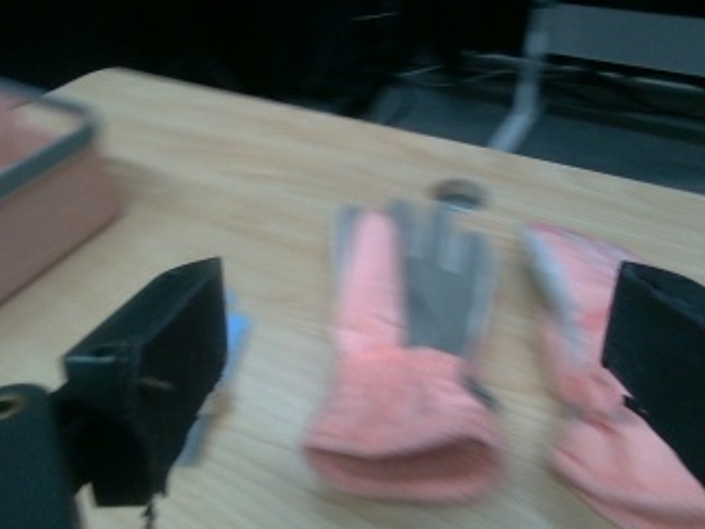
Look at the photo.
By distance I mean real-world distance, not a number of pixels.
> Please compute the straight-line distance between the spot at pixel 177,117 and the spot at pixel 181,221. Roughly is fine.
20 cm
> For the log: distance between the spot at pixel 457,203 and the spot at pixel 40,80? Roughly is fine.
112 cm
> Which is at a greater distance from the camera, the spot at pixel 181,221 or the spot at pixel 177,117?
The spot at pixel 177,117
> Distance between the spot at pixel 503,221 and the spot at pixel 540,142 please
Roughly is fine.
131 cm
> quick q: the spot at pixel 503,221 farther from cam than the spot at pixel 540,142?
No
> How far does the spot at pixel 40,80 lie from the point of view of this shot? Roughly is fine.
110 cm
